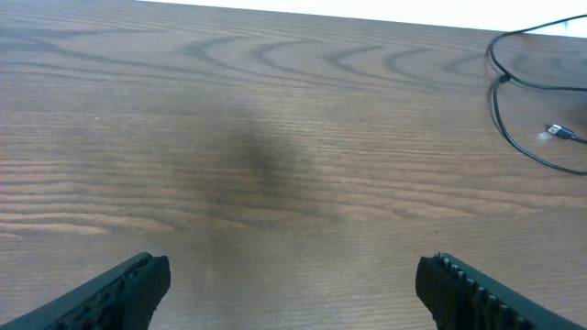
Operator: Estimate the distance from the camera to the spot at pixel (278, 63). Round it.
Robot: I'd say 17 in.
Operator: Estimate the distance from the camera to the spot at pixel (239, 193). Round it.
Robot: I'd say 13 in.
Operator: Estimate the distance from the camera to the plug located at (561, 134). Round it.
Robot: I'd say 17 in.
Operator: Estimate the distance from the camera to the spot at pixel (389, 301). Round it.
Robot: I'd say 12 in.
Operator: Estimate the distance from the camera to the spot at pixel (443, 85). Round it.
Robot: I'd say 18 in.
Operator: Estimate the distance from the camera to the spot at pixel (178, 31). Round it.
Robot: I'd say 17 in.
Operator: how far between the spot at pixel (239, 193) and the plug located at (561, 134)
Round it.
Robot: It comes to 19 in.
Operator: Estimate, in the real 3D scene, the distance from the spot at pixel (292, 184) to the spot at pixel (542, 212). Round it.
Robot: It comes to 13 in.
